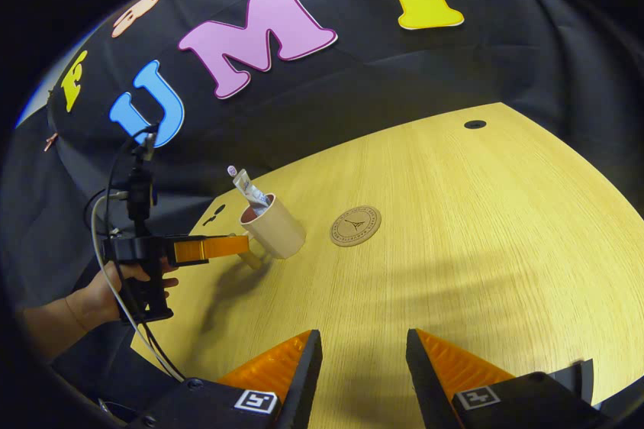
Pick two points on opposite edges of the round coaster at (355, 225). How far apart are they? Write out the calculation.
True size ~ 9.0 cm
Opposite edges: (331, 238), (379, 214)
Size in the image = sqrt((379 - 331)**2 + (238 - 214)**2) = 54 px
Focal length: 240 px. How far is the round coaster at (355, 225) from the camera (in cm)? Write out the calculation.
Distance = focal length * true size / size in the image = 240 * 9.0 / 54 = 40.0 cm
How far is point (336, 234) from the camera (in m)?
0.395
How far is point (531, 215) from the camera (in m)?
0.254
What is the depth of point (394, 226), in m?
0.356
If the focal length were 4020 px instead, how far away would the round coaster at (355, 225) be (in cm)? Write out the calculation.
Distance = focal length * true size / size in the image = 4020 * 9.0 / 54 = 670.0 cm
